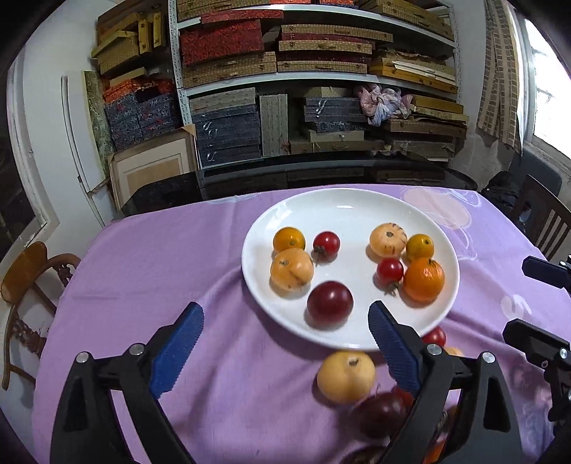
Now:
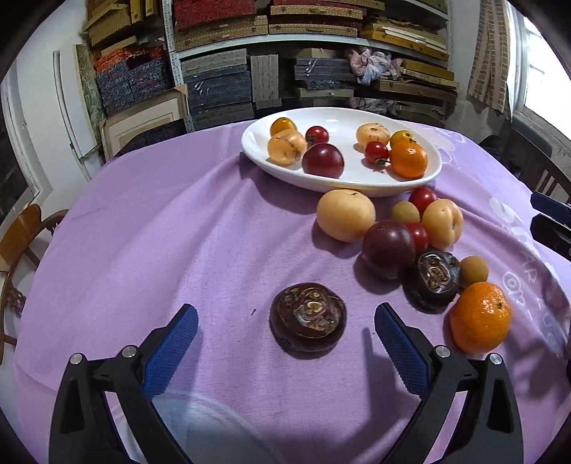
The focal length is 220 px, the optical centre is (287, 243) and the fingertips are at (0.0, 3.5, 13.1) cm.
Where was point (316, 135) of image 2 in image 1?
[325, 246]
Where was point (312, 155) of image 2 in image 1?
[318, 299]
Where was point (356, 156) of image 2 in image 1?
[368, 270]
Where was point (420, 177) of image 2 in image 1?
[433, 303]
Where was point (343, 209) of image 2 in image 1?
[342, 381]
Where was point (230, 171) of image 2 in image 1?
[230, 286]
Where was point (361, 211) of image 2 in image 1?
[361, 383]
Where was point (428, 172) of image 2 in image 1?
[443, 295]
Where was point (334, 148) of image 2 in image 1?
[342, 287]
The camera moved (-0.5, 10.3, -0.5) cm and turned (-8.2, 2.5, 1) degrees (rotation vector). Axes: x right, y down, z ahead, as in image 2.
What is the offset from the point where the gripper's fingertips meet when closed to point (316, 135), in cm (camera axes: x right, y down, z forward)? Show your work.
Match in image 1: (325, 246)
Lens distortion: too large to triangulate
Depth by eye: about 25.3 cm
Right of the camera: about 3.7 cm
Down from the camera: about -13.7 cm
From the fingertips = (right, down, depth) - fingertips = (3.7, -13.7, 25.3) - (0.0, 3.5, 13.1) = (3.7, -17.2, 12.2) cm
Between the fingers? no
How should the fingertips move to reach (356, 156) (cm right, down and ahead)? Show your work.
Match in image 1: (368, 270)
Lens distortion: too large to triangulate
Depth by eye: about 25.7 cm
Right of the camera: about 8.9 cm
Down from the camera: about -11.1 cm
From the fingertips = (right, down, depth) - fingertips = (8.9, -11.1, 25.7) - (0.0, 3.5, 13.1) = (8.9, -14.6, 12.6) cm
Between the fingers? no
